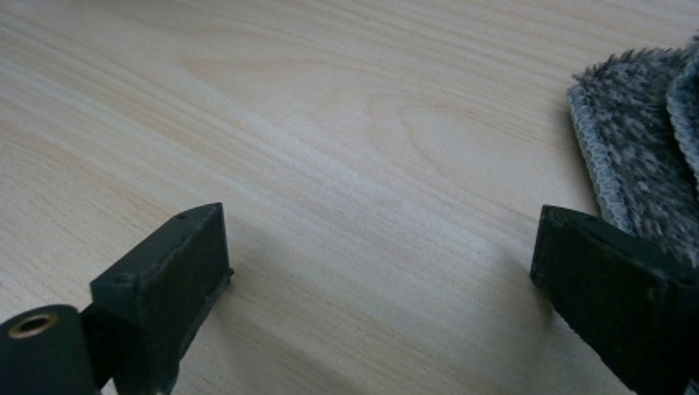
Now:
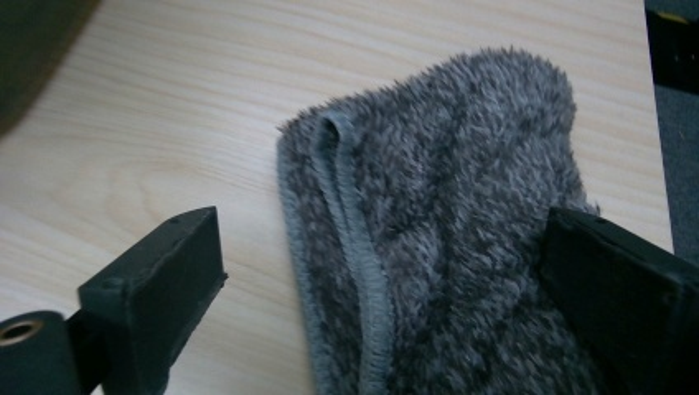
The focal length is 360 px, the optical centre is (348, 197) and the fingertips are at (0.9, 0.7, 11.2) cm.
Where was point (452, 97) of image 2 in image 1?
out of view
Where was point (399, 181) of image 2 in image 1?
out of view
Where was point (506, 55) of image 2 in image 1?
out of view
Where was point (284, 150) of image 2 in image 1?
[584, 98]
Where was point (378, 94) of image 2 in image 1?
out of view
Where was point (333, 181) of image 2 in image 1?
[691, 130]
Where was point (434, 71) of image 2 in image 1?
out of view
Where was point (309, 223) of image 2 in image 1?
[635, 182]
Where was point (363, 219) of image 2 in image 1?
out of view
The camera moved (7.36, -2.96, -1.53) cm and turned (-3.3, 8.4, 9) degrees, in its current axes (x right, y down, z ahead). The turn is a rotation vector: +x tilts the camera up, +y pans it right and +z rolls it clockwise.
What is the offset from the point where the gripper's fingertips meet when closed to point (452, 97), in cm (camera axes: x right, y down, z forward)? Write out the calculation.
Match in image 1: out of view, so can't triangulate
Estimated depth ≈ 12.6 cm
Right of the camera = (x - centre x) · depth / focal length = (452 - 348) · 12.6 / 360 = 3.6 cm
Down from the camera = (y - centre y) · depth / focal length = (97 - 197) · 12.6 / 360 = -3.5 cm
From the fingertips = (right, down, depth) - fingertips = (3.6, -3.5, 12.6) - (0.9, 0.7, 11.2) = (2.7, -4.2, 1.4) cm
Would closing now pinch that exact spot? no
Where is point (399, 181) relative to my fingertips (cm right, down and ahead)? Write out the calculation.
Match in image 1: out of view, so can't triangulate
Estimated depth ≈ 11.1 cm
Right of the camera = (x - centre x) · depth / focal length = (399 - 348) · 11.1 / 360 = 1.6 cm
Down from the camera = (y - centre y) · depth / focal length = (181 - 197) · 11.1 / 360 = -0.5 cm
From the fingertips = (right, down, depth) - fingertips = (1.6, -0.5, 11.1) - (0.9, 0.7, 11.2) = (0.7, -1.2, -0.1) cm
Would closing now pinch that exact spot? maybe
